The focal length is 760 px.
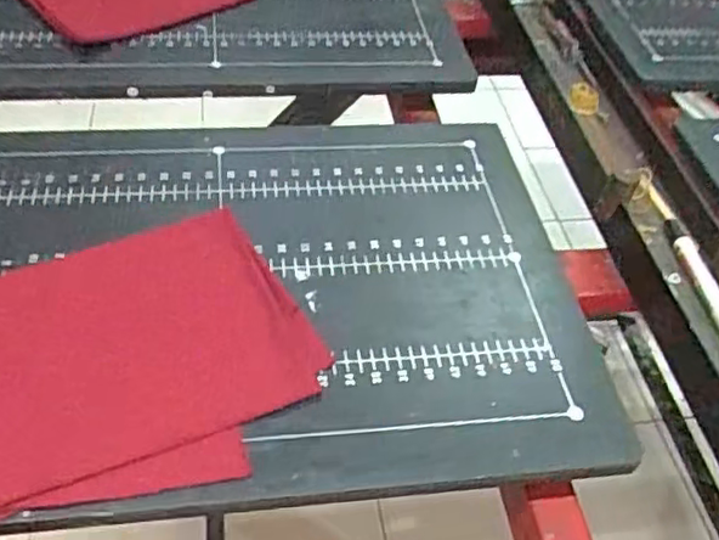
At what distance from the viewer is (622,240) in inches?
27.02

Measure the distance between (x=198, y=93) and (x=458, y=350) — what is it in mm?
439

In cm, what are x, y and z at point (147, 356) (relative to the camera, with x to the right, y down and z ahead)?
(-16.5, 6.8, 59.1)

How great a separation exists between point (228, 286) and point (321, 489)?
0.635 ft

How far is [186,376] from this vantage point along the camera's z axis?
58.4 cm

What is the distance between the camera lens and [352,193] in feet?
2.334

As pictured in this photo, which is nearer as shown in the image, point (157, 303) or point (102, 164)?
point (157, 303)

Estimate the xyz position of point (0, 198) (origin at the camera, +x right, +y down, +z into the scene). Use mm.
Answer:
(-322, -64, 683)

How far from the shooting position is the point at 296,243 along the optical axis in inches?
26.38

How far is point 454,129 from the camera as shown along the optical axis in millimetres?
795

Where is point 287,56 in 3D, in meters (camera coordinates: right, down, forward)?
(-0.083, -0.245, 0.873)

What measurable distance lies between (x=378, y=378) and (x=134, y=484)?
0.186 m

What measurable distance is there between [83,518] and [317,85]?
54.2cm

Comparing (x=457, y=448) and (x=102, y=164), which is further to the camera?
(x=102, y=164)

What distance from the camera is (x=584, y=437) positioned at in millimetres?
543

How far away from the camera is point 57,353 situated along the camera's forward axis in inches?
23.11

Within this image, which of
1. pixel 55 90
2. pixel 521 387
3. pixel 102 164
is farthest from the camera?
pixel 55 90

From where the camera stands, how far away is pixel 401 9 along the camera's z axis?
105.0cm

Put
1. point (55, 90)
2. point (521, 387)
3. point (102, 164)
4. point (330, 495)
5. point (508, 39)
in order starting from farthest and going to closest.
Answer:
point (508, 39) > point (55, 90) > point (102, 164) > point (521, 387) > point (330, 495)

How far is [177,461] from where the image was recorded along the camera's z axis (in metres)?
0.498

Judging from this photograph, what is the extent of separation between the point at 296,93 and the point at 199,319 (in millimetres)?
363

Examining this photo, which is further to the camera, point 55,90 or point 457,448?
point 55,90

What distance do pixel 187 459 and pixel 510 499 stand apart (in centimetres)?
23.4
